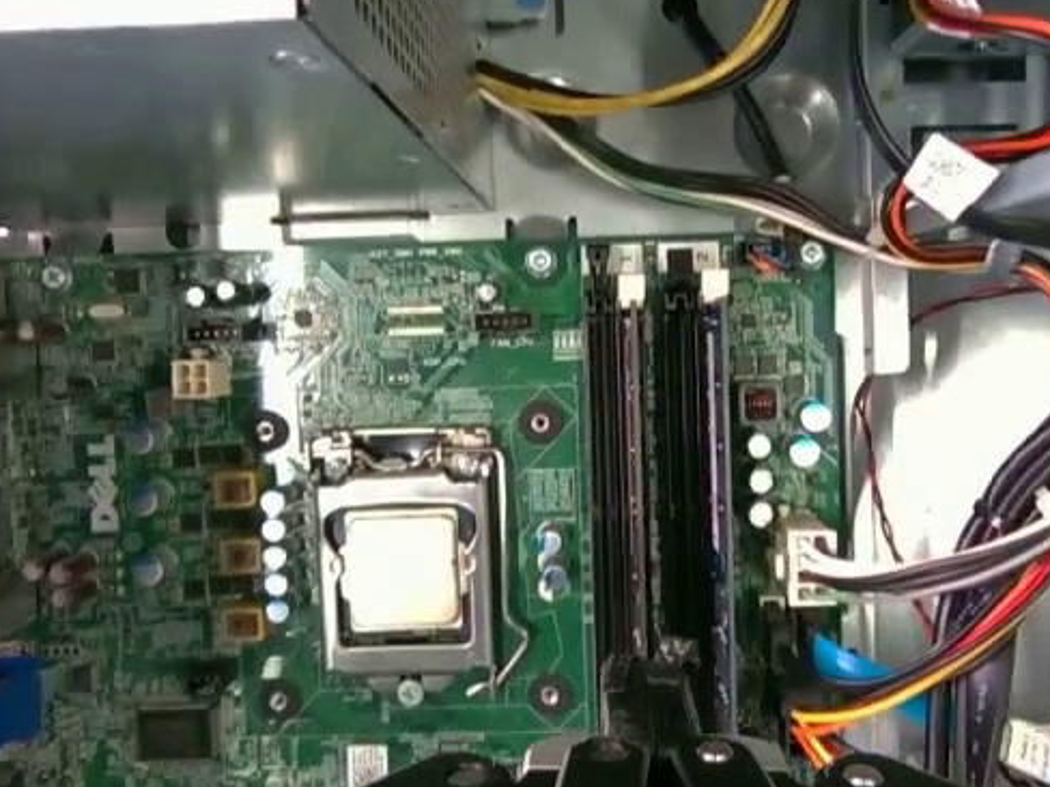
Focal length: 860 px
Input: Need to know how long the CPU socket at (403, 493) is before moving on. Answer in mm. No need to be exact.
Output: 66 mm
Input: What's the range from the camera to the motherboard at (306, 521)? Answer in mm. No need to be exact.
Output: 233 mm
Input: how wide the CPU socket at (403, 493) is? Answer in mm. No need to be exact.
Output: 46 mm
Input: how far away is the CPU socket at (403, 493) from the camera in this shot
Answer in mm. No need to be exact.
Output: 229 mm
